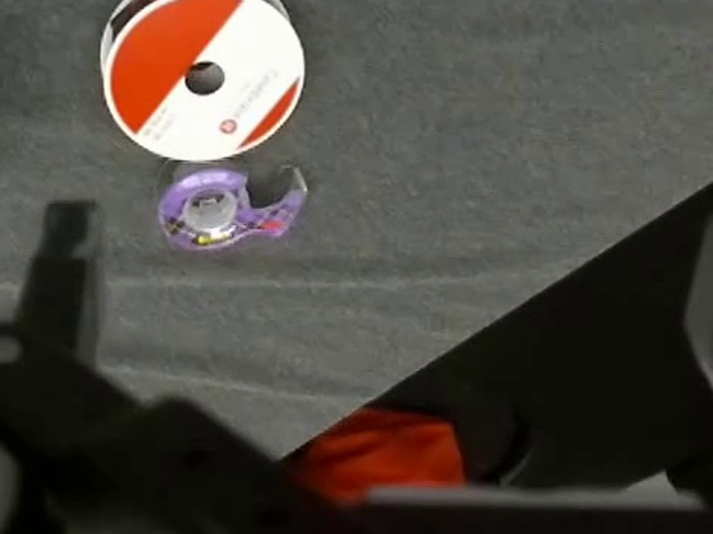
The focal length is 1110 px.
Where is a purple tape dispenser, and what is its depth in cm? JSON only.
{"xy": [221, 204], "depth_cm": 59.5}
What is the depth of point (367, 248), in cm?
65.5
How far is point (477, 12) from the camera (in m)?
0.576
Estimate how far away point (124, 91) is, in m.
0.545
